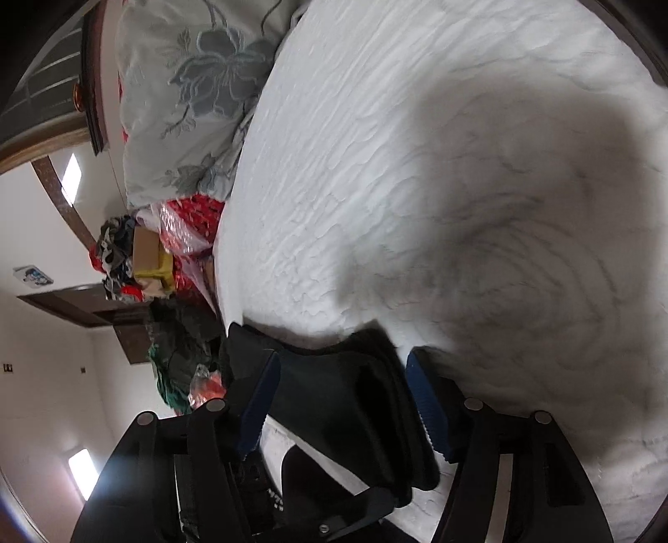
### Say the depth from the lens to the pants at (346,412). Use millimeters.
The camera is 142 millimeters from the pants at (346,412).

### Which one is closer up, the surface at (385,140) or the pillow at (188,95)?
The closer one is the surface at (385,140).

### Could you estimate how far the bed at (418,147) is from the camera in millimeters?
I'd estimate 87 millimeters.

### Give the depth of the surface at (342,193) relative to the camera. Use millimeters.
Its depth is about 136 millimeters.

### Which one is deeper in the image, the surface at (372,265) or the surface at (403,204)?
The surface at (372,265) is further.

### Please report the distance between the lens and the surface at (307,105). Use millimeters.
Looks like 160 millimeters.

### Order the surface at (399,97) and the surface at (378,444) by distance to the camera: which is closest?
The surface at (399,97) is closer to the camera.

